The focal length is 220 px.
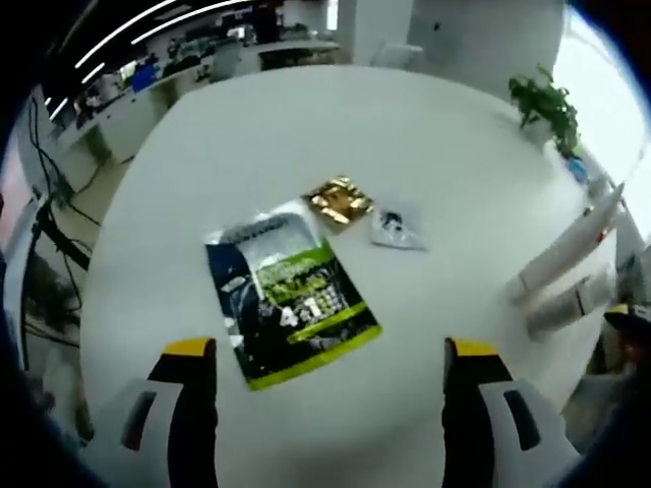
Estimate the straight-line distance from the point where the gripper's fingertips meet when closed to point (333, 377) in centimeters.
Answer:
5.8

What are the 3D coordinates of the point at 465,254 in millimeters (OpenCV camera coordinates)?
(150, 13, 208)

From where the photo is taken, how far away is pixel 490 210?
24.8 centimetres

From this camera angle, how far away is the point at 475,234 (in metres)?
0.224

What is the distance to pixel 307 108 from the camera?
384 millimetres

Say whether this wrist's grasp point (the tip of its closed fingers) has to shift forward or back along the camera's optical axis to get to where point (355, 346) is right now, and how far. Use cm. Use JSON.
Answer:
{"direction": "forward", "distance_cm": 3.4}

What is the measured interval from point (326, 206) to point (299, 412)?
0.200m

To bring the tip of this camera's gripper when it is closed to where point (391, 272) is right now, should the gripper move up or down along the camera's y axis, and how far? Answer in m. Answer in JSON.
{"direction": "up", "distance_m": 0.023}

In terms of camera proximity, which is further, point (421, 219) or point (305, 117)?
point (305, 117)

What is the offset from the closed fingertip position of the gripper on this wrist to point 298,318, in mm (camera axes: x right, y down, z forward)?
(-23, 11, 43)

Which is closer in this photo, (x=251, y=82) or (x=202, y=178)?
(x=202, y=178)

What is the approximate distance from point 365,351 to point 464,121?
59.4cm

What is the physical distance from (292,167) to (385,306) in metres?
0.207

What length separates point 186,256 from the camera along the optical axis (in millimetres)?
196

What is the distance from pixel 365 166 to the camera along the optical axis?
10.96 inches

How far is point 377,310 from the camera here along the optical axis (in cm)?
17.6

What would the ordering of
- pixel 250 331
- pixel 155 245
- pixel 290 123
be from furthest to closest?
pixel 290 123
pixel 155 245
pixel 250 331

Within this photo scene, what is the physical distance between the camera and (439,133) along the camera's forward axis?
35.8cm

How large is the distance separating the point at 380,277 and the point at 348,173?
144mm

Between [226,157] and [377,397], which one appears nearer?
[377,397]

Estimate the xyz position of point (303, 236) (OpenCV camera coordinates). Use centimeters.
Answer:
(-2.6, -0.7, 21.1)

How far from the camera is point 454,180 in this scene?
0.276m

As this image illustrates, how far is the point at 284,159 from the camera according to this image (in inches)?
11.10

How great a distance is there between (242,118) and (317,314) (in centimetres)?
40.8

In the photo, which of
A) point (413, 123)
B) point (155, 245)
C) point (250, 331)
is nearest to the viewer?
point (250, 331)

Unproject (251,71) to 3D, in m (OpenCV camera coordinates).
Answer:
(-0.715, -1.557, 1.406)

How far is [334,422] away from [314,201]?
216mm
